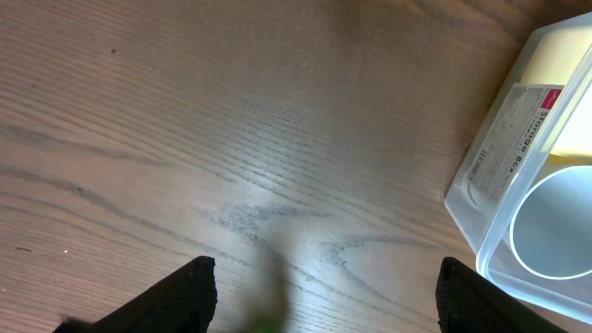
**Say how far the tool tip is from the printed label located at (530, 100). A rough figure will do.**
19 cm

